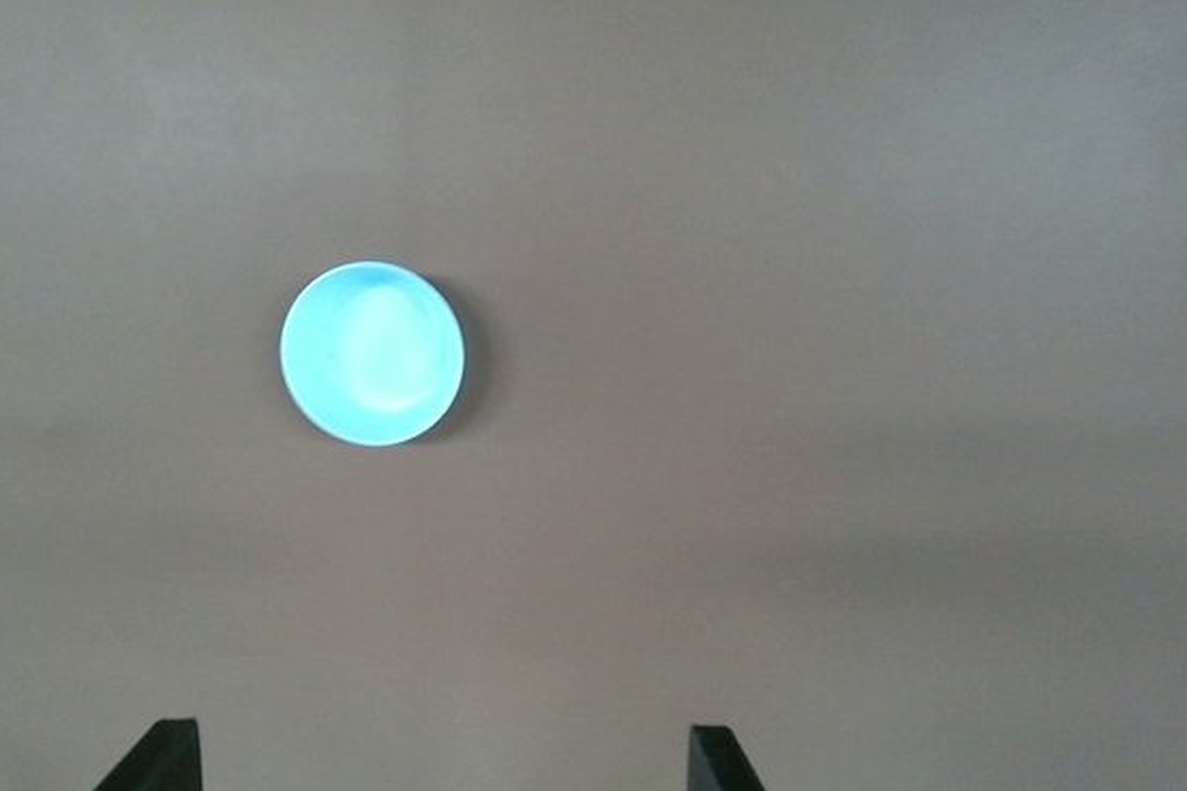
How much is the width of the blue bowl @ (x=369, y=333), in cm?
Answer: 12.1 centimeters.
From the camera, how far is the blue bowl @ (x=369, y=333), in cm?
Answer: 57.2 centimeters.
